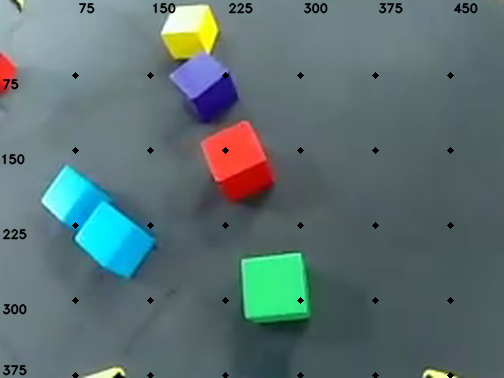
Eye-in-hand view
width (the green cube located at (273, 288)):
0.032 metres
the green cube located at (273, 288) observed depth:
0.195 metres
